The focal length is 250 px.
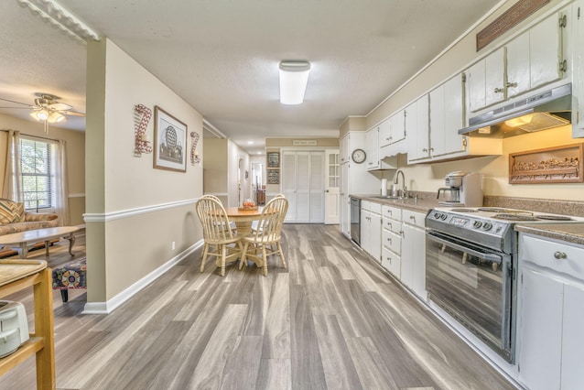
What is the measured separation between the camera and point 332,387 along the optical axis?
1.36 m

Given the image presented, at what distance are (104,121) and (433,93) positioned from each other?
3199 mm

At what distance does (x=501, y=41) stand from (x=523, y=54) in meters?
0.26

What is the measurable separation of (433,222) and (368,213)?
1.72 meters

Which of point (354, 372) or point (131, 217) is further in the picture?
point (131, 217)

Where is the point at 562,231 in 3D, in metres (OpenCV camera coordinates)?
(1.24, 0.17, 1.14)

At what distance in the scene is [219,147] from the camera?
6917mm

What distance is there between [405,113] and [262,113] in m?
2.53

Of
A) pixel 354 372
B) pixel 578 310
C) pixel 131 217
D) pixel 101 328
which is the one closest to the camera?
pixel 578 310

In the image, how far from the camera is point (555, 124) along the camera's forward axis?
1.67m

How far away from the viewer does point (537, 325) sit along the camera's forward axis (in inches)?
48.5

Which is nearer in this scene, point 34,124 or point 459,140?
point 459,140

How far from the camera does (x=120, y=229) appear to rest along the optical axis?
240cm

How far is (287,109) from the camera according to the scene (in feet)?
14.5

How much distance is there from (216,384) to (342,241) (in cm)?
376

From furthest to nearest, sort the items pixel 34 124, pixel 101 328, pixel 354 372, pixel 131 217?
pixel 34 124 → pixel 131 217 → pixel 101 328 → pixel 354 372

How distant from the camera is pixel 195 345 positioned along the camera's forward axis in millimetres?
1736

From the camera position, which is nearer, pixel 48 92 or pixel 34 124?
pixel 48 92

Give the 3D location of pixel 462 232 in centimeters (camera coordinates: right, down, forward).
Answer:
(115, 25, 167)

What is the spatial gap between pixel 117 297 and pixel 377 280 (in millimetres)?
2676

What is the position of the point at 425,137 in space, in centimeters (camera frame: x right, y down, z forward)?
(149, -64, 278)

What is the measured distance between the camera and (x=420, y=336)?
1.82 m

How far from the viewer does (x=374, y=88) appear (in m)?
3.47
